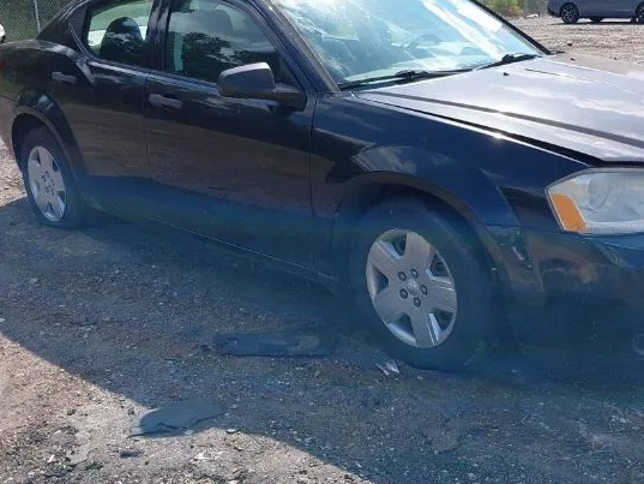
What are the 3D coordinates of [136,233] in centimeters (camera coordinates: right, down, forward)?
(-122, -6, 603)

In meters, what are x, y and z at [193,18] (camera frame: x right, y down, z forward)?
(-0.69, -1.20, 4.83)

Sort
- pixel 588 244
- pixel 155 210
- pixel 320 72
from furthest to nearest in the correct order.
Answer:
pixel 155 210 → pixel 320 72 → pixel 588 244

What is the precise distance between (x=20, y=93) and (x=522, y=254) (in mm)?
4034

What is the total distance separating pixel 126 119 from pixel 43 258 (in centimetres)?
113

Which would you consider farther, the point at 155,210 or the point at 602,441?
the point at 155,210

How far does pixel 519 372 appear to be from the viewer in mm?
3850

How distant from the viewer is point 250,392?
3850 millimetres

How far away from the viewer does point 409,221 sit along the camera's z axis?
370 centimetres

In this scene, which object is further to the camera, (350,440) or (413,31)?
(413,31)

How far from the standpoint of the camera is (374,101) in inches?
154

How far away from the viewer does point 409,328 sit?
3.90 m

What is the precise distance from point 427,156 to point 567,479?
1.34 m

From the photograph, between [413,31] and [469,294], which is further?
[413,31]

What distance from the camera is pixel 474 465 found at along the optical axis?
3.20 meters

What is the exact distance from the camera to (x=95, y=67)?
5.41 meters

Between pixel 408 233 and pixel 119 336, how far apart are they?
1.64 metres

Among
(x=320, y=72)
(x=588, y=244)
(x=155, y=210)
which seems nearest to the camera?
(x=588, y=244)

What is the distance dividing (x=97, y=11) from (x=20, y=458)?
3123mm

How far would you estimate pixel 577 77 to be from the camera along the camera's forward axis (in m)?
4.29

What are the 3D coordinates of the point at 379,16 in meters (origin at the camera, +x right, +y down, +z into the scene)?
(0.30, -1.17, 4.60)

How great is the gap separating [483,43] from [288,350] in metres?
1.97

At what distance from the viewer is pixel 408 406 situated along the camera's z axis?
3629 millimetres
